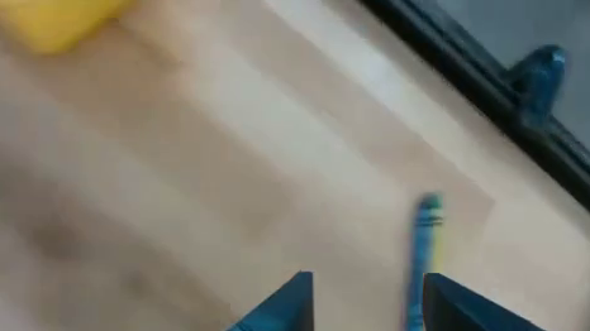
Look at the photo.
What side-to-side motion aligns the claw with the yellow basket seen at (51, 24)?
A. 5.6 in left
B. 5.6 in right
A. 5.6 in left
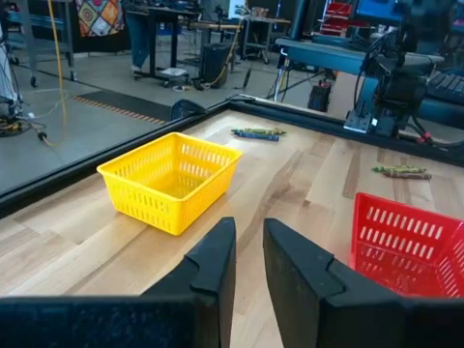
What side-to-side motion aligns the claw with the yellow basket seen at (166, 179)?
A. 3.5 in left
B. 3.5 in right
A. 3.5 in left
